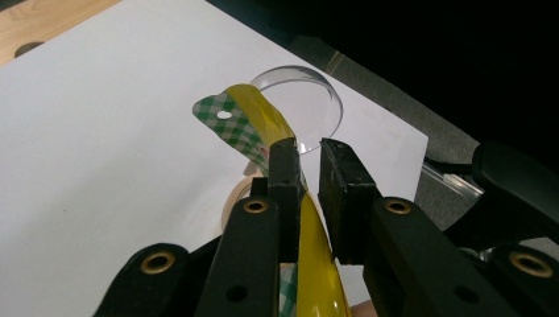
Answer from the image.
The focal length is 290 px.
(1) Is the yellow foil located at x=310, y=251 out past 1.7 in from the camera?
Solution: yep
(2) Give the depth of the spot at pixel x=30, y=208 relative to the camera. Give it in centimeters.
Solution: The camera is 25.9 cm from the spot at pixel x=30, y=208.
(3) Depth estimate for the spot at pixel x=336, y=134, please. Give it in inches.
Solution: Somewhere near 16.1 in.
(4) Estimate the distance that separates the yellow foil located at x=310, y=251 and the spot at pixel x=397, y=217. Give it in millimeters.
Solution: Roughly 28 mm in a straight line.
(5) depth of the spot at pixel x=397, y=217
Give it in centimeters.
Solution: Depth: 7.0 cm.
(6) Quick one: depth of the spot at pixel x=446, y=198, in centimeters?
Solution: Somewhere near 136.0 cm.
